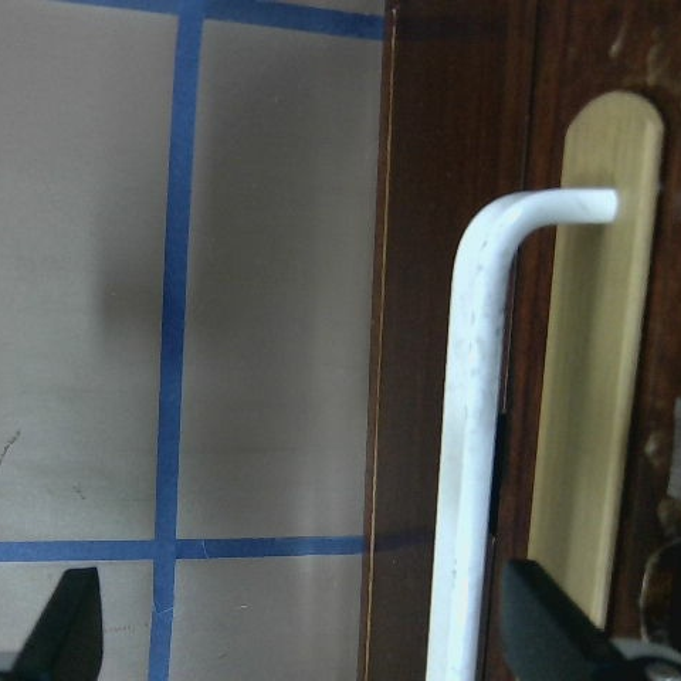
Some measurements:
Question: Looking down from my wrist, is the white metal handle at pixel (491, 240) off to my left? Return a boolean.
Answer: False

